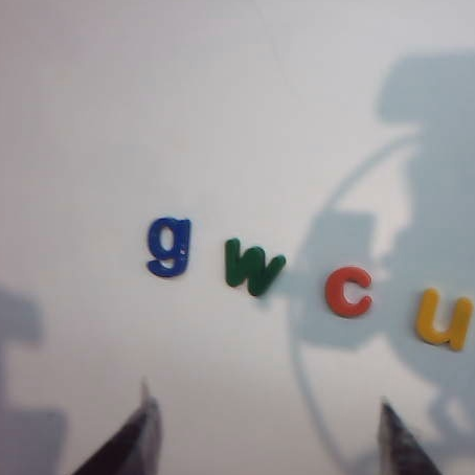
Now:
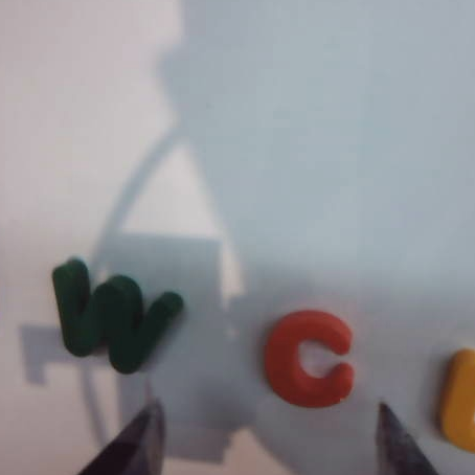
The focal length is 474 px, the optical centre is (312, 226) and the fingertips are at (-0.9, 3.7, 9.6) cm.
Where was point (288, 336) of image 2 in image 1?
[338, 279]
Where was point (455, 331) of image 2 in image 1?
[426, 277]
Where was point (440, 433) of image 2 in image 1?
[416, 333]
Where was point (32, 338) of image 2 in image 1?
[209, 279]
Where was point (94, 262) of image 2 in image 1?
[244, 240]
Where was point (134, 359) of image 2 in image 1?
[260, 289]
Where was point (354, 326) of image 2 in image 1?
[373, 275]
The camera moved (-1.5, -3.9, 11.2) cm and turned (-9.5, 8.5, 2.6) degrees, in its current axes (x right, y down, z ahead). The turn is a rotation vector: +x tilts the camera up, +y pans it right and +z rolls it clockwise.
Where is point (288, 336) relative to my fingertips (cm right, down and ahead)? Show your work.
In image 1: (338, 279)
Lens distortion: small
Without the rotation = (338, 279) rotated by (9.5, -8.5, -2.6) degrees = (268, 200)
Disparity in y = 200 - 336 = -136 px
Pixels from centre = 200 - 226 = -26 px
Depth = (focal length · move down - pixels from centre · move ahead) / disparity = (474 · (-3.9) - (-26) · 11.2) / (-136) = (-1848.6 - (-291.2)) / (-136) = -1557.4 / (-136) = 11.5 cm
Right of the camera = (x - centre x) · depth / focal length = (288 - 312) · 11.5 / 474 = -0.6 cm
Down from the camera = (y - centre y) · depth / focal length = (336 - 226) · 11.5 / 474 = 2.7 cm
Offset = (right, down, depth) - fingertips = (-0.6, 2.7, 11.5) - (-0.9, 3.7, 9.6) = (0.3, -1.0, 1.9) cm
Between the fingers? no
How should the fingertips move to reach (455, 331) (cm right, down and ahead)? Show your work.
In image 1: (426, 277)
Lens distortion: small
Without the rotation = (426, 277) rotated by (9.5, -8.5, -2.6) degrees = (354, 194)
Disparity in y = 194 - 331 = -137 px
Pixels from centre = 194 - 226 = -32 px
Depth = (focal length · move down - pixels from centre · move ahead) / disparity = (474 · (-3.9) - (-32) · 11.2) / (-137) = (-1848.6 - (-358.4)) / (-137) = -1490.2 / (-137) = 10.9 cm
Right of the camera = (x - centre x) · depth / focal length = (455 - 312) · 10.9 / 474 = 3.3 cm
Down from the camera = (y - centre y) · depth / focal length = (331 - 226) · 10.9 / 474 = 2.4 cm
Offset = (right, down, depth) - fingertips = (3.3, 2.4, 10.9) - (-0.9, 3.7, 9.6) = (4.2, -1.3, 1.3) cm
Between the fingers? no
